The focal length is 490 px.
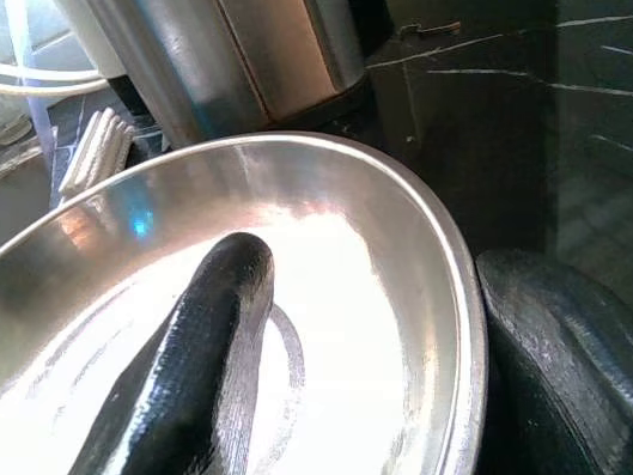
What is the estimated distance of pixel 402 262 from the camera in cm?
12.9

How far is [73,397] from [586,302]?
163mm

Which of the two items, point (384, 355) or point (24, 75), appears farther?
point (24, 75)

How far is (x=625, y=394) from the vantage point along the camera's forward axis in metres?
0.057

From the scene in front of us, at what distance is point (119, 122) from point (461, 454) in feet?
0.971

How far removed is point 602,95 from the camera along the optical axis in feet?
0.591

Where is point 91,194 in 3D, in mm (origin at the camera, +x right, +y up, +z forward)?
(-94, 18, 199)

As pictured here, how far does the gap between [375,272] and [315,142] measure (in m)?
0.047

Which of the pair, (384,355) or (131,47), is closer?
(384,355)

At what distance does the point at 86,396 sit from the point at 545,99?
20.3 cm

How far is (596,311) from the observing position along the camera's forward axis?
6.7cm

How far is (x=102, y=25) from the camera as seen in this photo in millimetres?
220

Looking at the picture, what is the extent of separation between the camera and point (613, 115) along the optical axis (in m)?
0.169

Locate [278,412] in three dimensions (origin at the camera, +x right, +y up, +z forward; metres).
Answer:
(-0.010, -0.045, 0.123)

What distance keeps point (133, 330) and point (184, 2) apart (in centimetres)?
13.8

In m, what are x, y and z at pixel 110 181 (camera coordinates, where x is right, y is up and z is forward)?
(-0.086, 0.023, 0.199)

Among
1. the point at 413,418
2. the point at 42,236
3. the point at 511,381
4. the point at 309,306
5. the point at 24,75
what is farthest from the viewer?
the point at 24,75

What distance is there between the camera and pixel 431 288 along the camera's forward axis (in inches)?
4.35

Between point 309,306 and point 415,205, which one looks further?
point 309,306

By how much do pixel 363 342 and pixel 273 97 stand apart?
0.142 m

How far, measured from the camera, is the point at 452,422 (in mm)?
74

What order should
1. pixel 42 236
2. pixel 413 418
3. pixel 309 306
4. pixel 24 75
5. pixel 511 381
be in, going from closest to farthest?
pixel 511 381, pixel 413 418, pixel 309 306, pixel 42 236, pixel 24 75

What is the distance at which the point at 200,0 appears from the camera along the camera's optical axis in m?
0.204
